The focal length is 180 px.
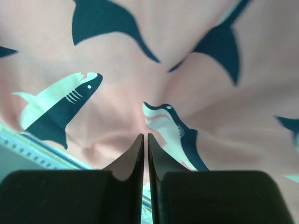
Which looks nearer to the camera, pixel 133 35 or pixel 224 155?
pixel 133 35

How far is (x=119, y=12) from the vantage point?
0.300ft

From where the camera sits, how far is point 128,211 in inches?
2.20

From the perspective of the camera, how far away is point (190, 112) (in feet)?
0.429

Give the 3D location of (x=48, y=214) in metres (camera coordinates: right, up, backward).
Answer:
(-0.016, -0.017, -0.029)

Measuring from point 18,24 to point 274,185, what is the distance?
133mm

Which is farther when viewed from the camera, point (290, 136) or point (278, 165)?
point (278, 165)

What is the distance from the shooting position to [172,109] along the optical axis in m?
0.134

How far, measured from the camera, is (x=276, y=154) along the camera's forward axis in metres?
0.129

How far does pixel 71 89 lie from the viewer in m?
0.132

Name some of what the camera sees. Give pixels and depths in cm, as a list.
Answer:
- pink cloth (196,56): 10.1 cm

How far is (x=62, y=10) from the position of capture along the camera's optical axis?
0.094 metres

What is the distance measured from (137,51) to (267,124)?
0.094 meters

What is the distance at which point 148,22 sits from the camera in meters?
0.093

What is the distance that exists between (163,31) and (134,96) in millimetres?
52

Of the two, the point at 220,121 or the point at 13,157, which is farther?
the point at 13,157

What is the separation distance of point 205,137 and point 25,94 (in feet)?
0.458

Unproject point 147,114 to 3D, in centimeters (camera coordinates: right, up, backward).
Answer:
(0.0, -0.3, -14.2)
